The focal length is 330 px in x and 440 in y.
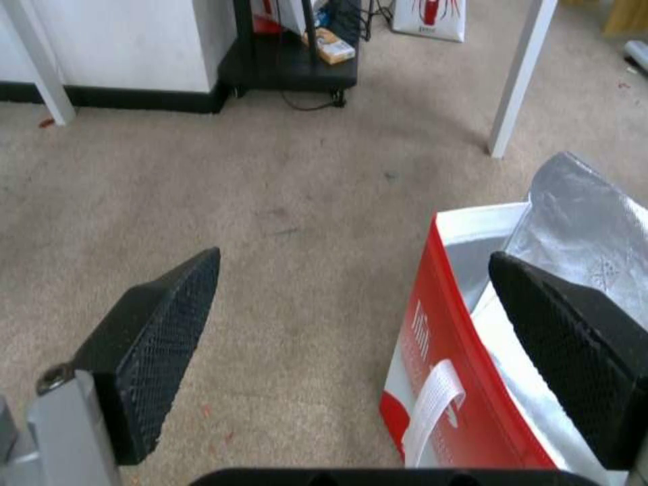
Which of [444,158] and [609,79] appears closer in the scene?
[444,158]

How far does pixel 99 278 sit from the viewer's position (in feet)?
2.046

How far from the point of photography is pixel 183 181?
0.798 meters

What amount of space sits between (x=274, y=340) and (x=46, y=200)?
63.8 centimetres

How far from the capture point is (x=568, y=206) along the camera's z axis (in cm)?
34.2

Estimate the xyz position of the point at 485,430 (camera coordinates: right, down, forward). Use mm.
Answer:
(106, 92, 215)

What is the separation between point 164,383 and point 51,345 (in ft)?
2.061

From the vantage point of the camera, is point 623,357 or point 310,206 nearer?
point 623,357

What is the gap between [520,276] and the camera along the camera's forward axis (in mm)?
103

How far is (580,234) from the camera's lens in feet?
1.117

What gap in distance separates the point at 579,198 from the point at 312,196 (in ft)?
1.741

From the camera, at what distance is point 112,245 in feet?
2.216

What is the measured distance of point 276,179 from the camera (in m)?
0.807

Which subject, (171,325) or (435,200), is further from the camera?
(435,200)

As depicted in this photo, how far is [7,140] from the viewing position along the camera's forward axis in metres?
0.892

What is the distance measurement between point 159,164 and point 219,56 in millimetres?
345

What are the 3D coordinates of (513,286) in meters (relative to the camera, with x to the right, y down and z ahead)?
(0.062, 0.010, 0.107)
